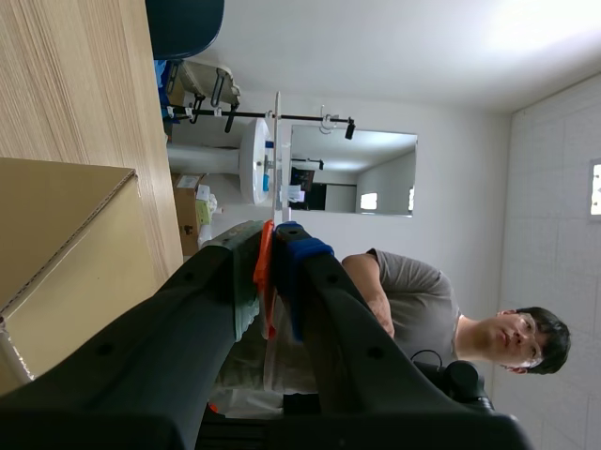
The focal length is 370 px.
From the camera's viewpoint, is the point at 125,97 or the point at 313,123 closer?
the point at 125,97

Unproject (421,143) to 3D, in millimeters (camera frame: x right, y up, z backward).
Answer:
(778, 536, -2484)

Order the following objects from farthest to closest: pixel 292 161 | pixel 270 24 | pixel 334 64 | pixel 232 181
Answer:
1. pixel 292 161
2. pixel 232 181
3. pixel 334 64
4. pixel 270 24

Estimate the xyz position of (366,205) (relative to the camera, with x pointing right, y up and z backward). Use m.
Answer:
(0.446, 0.126, -2.719)

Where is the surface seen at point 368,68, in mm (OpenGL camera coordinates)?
(343, 849, -2012)

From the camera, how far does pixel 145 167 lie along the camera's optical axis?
0.46 metres

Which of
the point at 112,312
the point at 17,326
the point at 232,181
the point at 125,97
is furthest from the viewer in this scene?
the point at 232,181

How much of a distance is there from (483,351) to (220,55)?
6.065 ft

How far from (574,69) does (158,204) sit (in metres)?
2.16

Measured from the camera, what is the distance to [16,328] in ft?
0.35

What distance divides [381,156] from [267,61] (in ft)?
3.73

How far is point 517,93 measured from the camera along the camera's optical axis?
2.15 metres

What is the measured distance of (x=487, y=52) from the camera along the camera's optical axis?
5.666 feet

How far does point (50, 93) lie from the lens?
10.78 inches

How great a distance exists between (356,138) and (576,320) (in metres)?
1.67

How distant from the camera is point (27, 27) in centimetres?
24.8

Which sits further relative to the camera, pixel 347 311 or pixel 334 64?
pixel 334 64

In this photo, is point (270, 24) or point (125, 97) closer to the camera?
point (125, 97)

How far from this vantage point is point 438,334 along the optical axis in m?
0.95

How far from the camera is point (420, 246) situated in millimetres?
2527

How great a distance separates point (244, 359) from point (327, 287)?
3.365ft

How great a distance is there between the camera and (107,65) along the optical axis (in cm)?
35.2

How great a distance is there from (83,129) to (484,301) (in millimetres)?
2702
